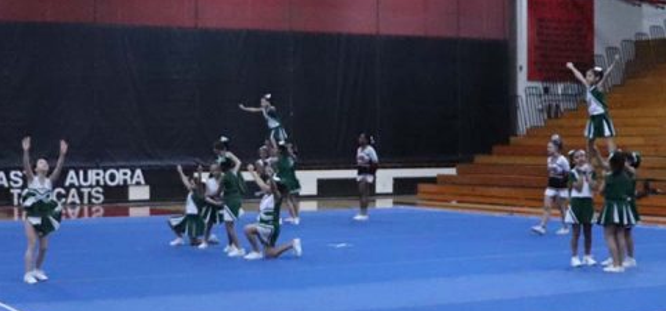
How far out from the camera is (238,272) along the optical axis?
14962 mm

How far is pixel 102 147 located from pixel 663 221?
15731 mm

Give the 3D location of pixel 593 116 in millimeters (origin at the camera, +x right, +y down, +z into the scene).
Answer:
(4595, -688, 19304)

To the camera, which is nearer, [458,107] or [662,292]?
[662,292]

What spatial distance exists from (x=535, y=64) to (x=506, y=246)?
19630mm

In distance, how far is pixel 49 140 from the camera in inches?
1208

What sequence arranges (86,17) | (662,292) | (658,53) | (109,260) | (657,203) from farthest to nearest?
(658,53), (86,17), (657,203), (109,260), (662,292)

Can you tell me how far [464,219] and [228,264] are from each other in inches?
386

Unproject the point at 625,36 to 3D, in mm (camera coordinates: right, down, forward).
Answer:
(10273, -4192, 38453)

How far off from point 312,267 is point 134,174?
17013 millimetres

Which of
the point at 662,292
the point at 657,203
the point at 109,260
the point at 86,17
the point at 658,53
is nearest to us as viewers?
the point at 662,292

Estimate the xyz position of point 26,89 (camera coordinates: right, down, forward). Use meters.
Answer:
(-8.22, -1.78, 30.56)

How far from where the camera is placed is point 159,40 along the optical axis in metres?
32.0

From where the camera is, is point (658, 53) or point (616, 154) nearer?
point (616, 154)

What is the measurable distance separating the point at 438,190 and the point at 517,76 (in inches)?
248

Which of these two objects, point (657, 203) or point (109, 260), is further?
point (657, 203)

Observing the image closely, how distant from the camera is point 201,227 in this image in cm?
1842

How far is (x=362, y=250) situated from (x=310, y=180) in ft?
53.1

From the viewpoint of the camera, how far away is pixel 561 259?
52.8 ft

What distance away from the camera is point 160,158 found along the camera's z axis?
32051 mm

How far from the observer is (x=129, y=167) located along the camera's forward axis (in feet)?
104

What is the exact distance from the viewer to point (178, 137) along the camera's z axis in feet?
106

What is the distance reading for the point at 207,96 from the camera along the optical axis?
32637 mm
